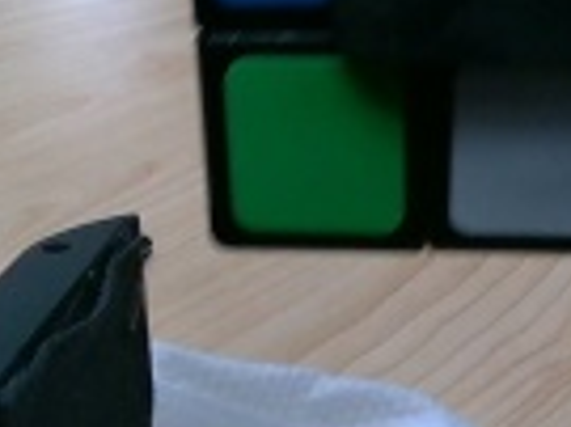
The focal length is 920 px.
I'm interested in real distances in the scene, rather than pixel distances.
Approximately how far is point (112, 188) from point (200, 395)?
5.07 inches

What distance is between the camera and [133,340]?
11.4cm

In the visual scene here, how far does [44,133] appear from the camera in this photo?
37.6 centimetres

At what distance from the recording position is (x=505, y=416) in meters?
0.264

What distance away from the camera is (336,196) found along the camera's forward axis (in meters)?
0.063

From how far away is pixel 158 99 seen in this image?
1.330ft

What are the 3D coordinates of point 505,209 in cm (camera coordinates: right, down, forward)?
(1.4, 0.0, 5.9)

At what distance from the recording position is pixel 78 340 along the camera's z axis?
98 mm

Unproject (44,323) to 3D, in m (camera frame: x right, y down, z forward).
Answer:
(-0.024, 0.011, 0.096)

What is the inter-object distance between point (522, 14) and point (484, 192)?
0.043 ft

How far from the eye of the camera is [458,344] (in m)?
0.289

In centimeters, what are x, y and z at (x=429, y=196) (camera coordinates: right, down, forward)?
(1.0, -0.1, 6.1)

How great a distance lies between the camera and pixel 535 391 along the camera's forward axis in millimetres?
273

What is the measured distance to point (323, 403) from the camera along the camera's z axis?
0.234 metres
